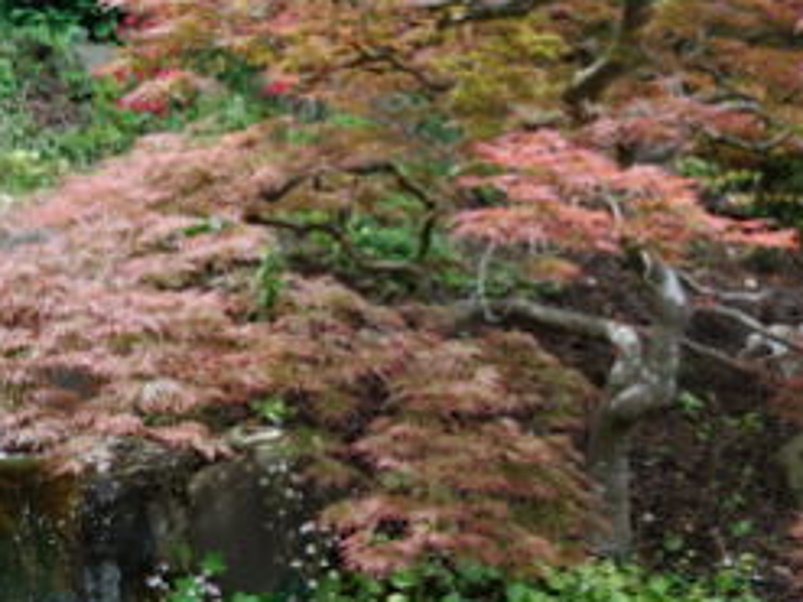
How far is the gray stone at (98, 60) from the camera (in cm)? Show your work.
Opposite edges: (75, 58), (118, 58)
Physical size ≈ 30.0 cm
Size in the image = 118 - 75 = 43 px
Focal length ≈ 1090 px
Depth = focal length · physical size / size in the image = 1090 · 30.0 / 43 = 760.5 cm
